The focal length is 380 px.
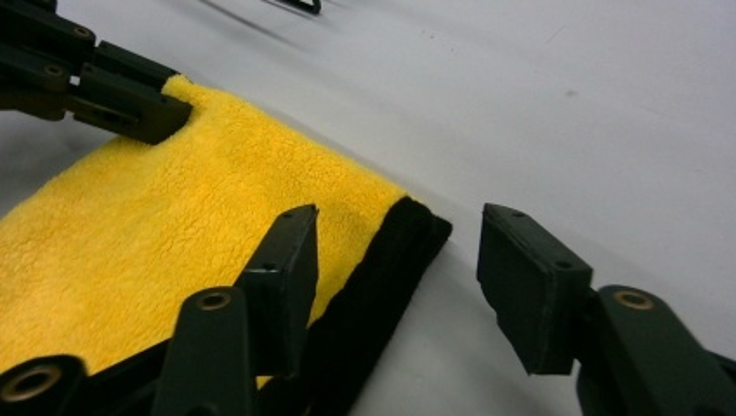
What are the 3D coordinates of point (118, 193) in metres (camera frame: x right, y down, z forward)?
(-0.098, -0.006, 0.148)

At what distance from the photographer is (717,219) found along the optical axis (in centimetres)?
12.4

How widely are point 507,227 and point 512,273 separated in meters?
0.010

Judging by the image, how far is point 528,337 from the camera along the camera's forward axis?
7.6cm

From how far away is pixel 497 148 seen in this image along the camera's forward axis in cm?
15.1

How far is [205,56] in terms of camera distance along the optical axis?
8.41 inches

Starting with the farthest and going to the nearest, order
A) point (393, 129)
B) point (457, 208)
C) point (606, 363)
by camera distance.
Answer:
point (393, 129)
point (457, 208)
point (606, 363)

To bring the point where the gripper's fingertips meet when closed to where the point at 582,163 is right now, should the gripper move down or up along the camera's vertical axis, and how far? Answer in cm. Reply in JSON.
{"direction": "up", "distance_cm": 2.3}

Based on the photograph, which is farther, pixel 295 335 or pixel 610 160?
pixel 610 160

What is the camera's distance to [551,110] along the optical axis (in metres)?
0.157

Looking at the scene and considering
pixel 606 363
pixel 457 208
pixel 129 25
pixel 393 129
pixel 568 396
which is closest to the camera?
pixel 606 363

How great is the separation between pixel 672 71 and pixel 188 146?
0.204 m

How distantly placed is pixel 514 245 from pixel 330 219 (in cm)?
5.6

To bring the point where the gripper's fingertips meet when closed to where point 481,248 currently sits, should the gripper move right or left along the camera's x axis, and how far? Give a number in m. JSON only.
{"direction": "right", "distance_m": 0.021}

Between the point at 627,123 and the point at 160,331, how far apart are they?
0.581ft

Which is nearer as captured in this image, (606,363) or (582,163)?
(606,363)

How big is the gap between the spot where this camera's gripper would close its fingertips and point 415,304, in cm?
2.9

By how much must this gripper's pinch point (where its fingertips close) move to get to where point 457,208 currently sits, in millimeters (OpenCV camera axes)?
(25, -6, 28)

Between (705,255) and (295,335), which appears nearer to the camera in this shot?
(295,335)

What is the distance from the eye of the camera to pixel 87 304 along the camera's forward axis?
12.6cm

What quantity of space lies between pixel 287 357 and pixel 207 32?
0.222m

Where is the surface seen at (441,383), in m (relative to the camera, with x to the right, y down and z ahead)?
(0.022, 0.052, 0.111)

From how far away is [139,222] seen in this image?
5.49 inches

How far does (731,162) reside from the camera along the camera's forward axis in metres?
0.133

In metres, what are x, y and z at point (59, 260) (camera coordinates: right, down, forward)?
(-0.112, 0.019, 0.136)

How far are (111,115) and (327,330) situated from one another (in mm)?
128

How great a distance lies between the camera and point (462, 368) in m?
0.112
